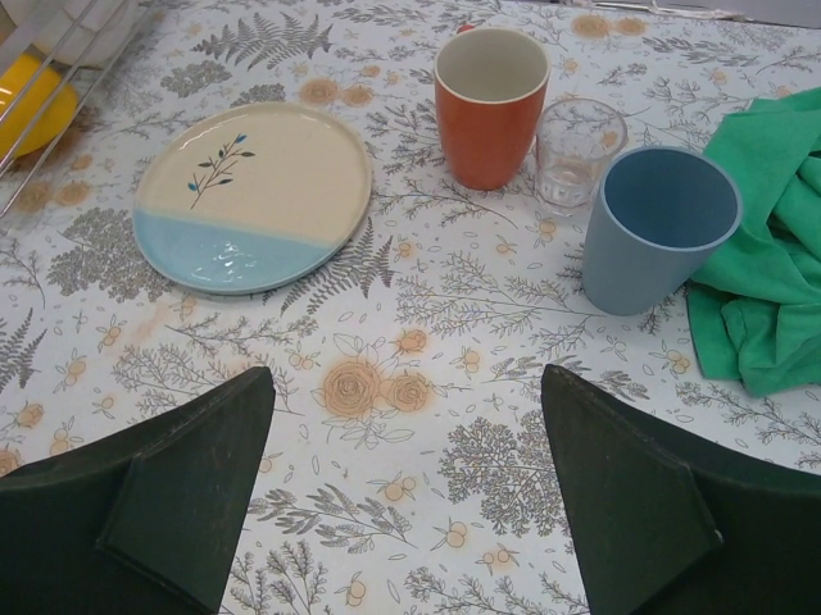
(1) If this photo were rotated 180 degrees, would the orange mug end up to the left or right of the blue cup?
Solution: Right.
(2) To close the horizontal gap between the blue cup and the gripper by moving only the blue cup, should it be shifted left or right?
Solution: Left.
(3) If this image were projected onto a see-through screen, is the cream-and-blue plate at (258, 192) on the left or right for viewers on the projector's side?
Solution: Left.
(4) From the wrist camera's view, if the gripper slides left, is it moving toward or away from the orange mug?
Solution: Away from.
